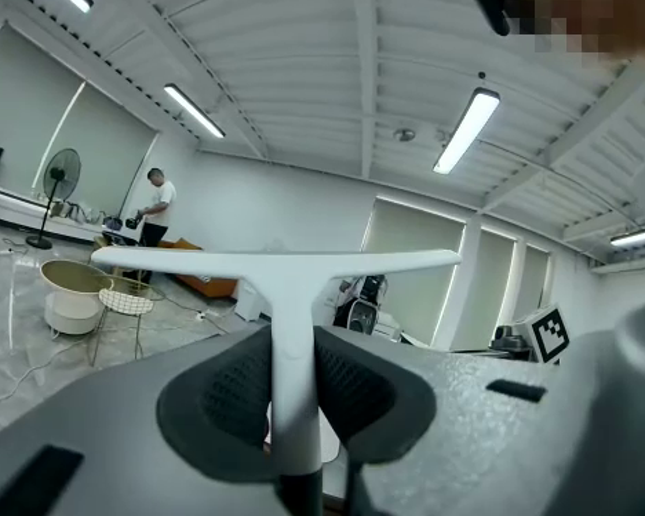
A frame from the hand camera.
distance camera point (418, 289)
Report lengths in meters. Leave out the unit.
3.19
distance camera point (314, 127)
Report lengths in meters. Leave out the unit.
2.38
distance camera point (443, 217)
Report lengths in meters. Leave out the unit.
3.16
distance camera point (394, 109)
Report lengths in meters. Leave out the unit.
1.71
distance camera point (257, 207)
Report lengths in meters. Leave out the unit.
3.44
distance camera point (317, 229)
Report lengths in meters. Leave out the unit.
3.29
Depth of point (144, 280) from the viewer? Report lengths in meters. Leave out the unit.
2.14
